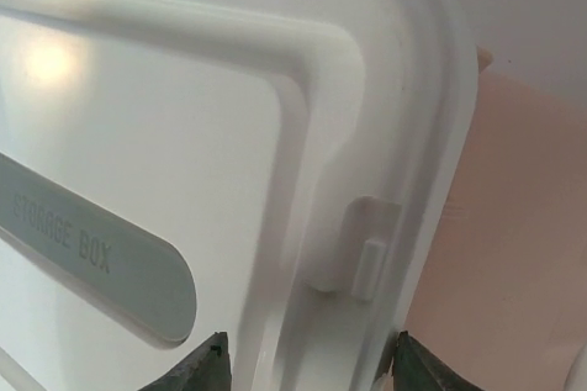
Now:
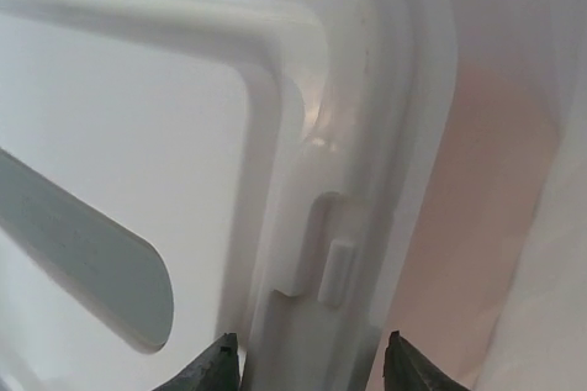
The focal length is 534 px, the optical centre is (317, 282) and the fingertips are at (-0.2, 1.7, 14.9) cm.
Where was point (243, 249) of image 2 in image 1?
[272, 248]
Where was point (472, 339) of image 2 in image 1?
[544, 372]
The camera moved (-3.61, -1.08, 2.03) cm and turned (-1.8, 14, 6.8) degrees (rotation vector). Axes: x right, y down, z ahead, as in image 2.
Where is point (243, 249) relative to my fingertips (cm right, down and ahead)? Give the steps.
Same point in image 1: (272, 248)
Lens distortion: small
Corrected for the turn = (272, 248) rotated by (1.8, -14, -6.8) degrees = (130, 243)
Disparity in x = 130 − 243 = -113 px
Pixels from centre = 130 − 317 = -187 px
Depth = (focal length × move right − pixels from centre × move ahead) / disparity = (534 × (-3.61) − (-187) × 2.03) / (-113) = (-1927.74 − (-379.61)) / (-113) = -1548.13 / (-113) = 13.7 cm
Right of the camera = (x − centre x) × depth / focal length = (243 − 317) × 13.7 / 534 = -1.9 cm
Down from the camera = (y − centre y) × depth / focal length = (249 − 282) × 13.7 / 534 = -0.8 cm
From the fingertips = (right, down, depth) − fingertips = (-1.9, -0.8, 13.7) − (-0.2, 1.7, 14.9) = (-1.7, -2.5, -1.2) cm
Between the fingers? no
